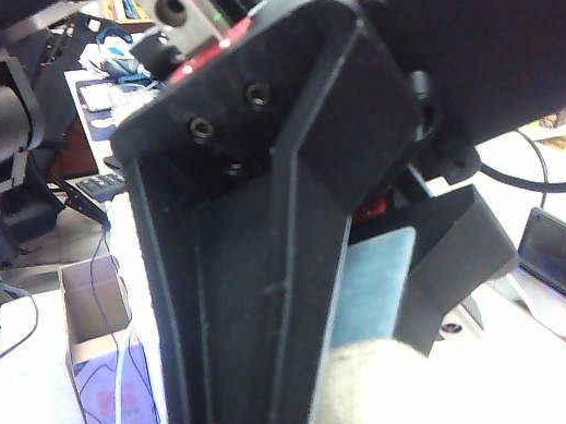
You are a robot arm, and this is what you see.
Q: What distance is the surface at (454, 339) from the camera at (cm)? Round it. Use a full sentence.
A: Relative to the camera, the surface at (454, 339) sits at a depth of 62 centimeters.
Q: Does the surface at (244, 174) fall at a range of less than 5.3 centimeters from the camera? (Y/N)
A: N.
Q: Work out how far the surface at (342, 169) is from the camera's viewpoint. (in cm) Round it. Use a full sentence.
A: The surface at (342, 169) sits 9 centimeters from the camera.
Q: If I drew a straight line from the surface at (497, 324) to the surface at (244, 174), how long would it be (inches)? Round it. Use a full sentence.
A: A straight line from the surface at (497, 324) to the surface at (244, 174) would be 25 inches long.
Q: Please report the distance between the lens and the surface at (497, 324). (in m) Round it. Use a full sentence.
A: The distance between the lens and the surface at (497, 324) is 0.65 meters.
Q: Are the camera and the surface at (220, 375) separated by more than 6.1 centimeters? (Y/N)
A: Y.
